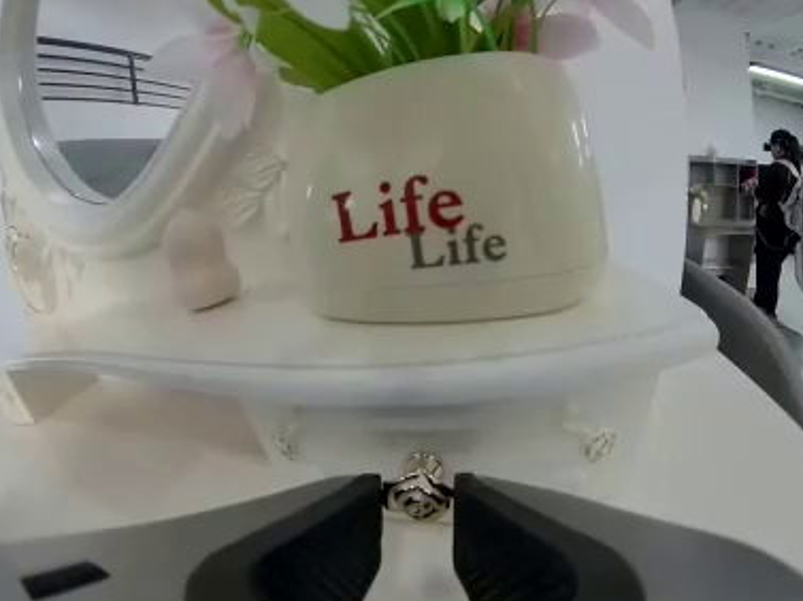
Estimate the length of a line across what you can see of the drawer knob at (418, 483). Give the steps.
True size: about 2.2 cm
Endpoints: (418, 452), (418, 521)
Size in the image = 521 - 452 = 69 px
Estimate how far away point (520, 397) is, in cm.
8.0
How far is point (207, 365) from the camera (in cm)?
10.4
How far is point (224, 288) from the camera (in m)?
0.17
